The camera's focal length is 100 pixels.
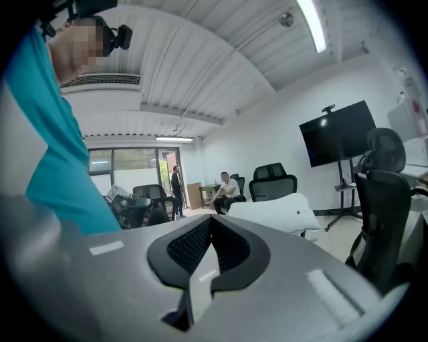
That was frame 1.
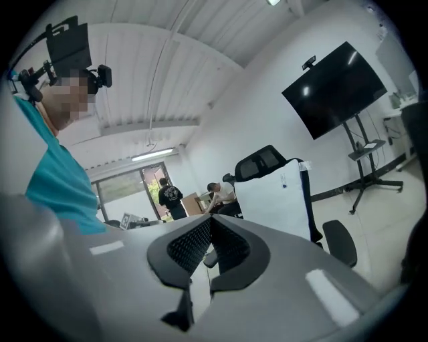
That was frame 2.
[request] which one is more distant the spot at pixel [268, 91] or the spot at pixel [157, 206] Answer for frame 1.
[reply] The spot at pixel [268, 91]
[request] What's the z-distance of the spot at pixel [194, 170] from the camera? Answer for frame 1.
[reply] 4.1 metres
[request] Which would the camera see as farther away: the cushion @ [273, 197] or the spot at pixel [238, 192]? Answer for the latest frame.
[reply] The spot at pixel [238, 192]
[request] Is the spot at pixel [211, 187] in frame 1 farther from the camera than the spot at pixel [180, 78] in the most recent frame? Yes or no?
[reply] Yes
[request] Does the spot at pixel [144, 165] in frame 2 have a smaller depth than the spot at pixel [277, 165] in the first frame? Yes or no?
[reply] No
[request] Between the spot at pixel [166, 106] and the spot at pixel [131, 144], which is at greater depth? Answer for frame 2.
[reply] The spot at pixel [131, 144]
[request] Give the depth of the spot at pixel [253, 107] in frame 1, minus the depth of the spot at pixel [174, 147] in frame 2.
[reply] -1.5 metres
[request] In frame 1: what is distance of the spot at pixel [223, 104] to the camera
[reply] 2.4 metres
